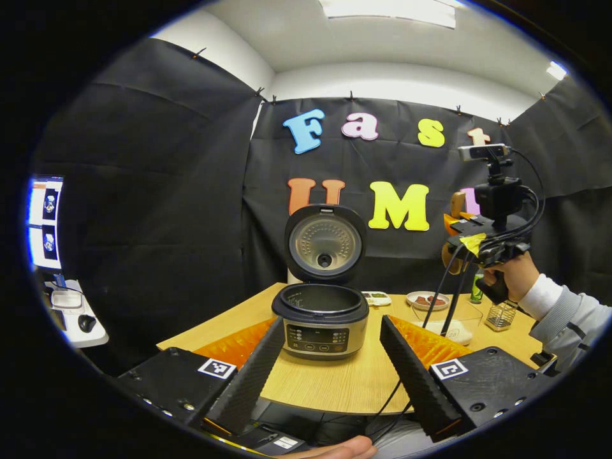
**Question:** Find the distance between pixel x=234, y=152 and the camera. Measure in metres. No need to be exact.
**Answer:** 1.14 m

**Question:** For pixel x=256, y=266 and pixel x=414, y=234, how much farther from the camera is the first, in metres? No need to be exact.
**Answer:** 0.18 m

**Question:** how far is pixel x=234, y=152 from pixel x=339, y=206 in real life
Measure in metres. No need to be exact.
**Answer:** 0.95 m

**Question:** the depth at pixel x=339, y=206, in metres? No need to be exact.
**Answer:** 0.52 m

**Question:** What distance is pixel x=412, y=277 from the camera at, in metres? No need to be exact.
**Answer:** 1.01 m

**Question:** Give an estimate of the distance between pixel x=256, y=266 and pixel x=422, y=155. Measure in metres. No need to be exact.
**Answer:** 1.34 m

